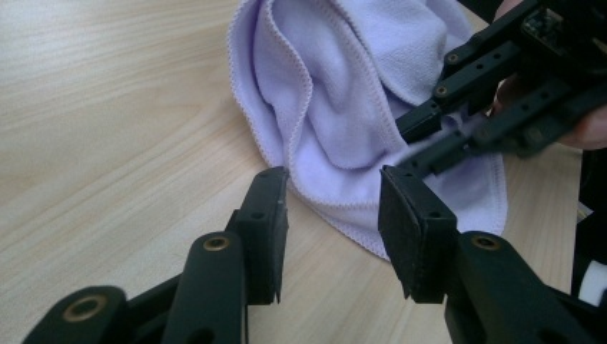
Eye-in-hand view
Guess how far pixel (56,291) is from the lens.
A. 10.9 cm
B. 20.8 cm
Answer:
A
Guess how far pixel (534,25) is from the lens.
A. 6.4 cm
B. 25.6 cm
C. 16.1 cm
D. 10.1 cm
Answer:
C
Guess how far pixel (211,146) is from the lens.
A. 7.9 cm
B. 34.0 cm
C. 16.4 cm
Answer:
C
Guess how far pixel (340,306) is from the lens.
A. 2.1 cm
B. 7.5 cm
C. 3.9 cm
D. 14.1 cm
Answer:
D
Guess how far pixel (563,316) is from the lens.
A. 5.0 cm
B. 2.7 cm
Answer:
A
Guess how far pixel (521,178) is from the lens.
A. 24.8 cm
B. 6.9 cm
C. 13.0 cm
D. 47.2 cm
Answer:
A
